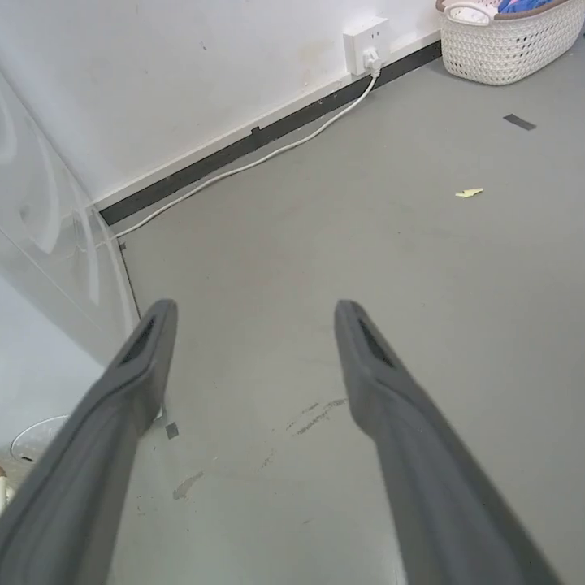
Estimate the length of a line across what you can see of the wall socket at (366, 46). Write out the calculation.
True size ≈ 10.0 cm
Opposite edges: (345, 48), (389, 44)
Size in pixels = √((389 − 345)² + (48 − 44)²) = 44 px
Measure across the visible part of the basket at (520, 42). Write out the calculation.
True size ≈ 26.4 cm
Opposite edges: (441, 42), (574, 42)
Size in pixels = 574 − 441 = 133 px
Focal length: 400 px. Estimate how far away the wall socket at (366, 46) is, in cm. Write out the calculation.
Depth = focal length × true size ÷ size in pixels = 400 × 10.0 ÷ 44 = 90.9 cm
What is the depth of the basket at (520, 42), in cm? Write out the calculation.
Depth = focal length × true size ÷ size in pixels = 400 × 26.4 ÷ 133 = 79.4 cm
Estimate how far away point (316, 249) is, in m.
0.696
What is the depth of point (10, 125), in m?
0.550
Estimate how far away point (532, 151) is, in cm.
68.1
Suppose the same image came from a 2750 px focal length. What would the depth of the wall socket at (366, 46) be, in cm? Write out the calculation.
Depth = focal length × true size ÷ size in pixels = 2750 × 10.0 ÷ 44 = 625.0 cm
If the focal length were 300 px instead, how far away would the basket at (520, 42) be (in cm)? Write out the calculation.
Depth = focal length × true size ÷ size in pixels = 300 × 26.4 ÷ 133 = 59.5 cm
